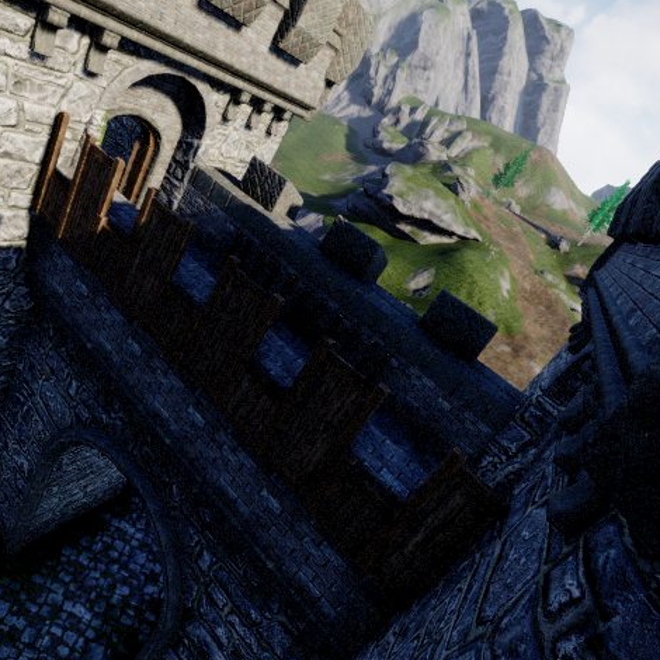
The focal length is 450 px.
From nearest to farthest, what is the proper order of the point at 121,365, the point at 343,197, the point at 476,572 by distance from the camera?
1. the point at 476,572
2. the point at 121,365
3. the point at 343,197

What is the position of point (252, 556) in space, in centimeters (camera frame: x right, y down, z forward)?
(-132, 369, 777)

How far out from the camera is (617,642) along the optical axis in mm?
2678

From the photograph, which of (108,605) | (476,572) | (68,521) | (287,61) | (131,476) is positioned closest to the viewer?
(476,572)

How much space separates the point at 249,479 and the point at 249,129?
966 cm

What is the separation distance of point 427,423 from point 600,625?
7.04m

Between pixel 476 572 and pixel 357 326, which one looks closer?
pixel 476 572

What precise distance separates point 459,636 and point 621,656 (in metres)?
1.60

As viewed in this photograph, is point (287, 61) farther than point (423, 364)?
Yes

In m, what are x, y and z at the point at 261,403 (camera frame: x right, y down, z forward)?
(-1.03, 1.06, 6.74)

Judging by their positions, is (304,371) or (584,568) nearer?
(584,568)

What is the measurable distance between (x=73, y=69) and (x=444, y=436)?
1021cm

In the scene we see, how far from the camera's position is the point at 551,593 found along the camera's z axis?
125 inches

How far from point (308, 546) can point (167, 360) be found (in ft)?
12.4

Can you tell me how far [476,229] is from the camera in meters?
56.3

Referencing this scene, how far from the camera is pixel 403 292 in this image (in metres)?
43.6

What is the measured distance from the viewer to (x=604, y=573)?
2.87 meters

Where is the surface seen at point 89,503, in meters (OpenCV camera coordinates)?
(-7.92, 5.61, 14.80)

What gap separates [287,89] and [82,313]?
26.3 feet

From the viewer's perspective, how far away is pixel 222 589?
29.1 feet

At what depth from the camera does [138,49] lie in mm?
8379

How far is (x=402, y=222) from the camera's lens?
171ft

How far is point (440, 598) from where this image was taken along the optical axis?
523 cm
